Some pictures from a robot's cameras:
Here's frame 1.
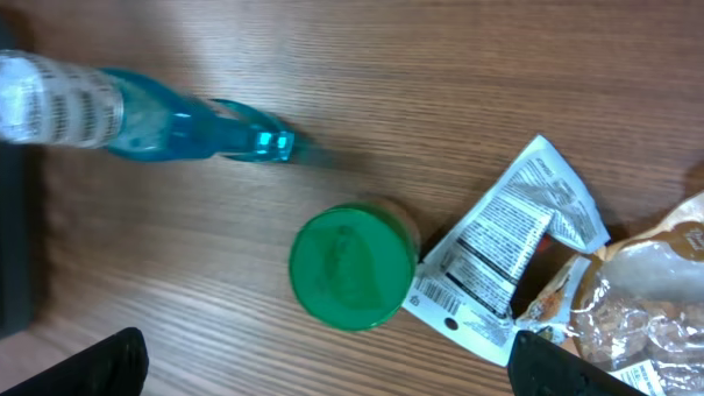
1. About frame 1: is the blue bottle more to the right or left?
left
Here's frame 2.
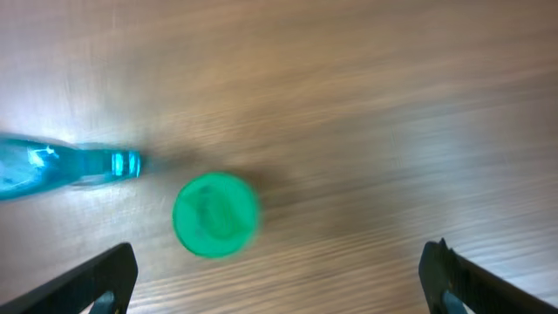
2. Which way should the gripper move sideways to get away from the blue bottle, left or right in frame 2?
right
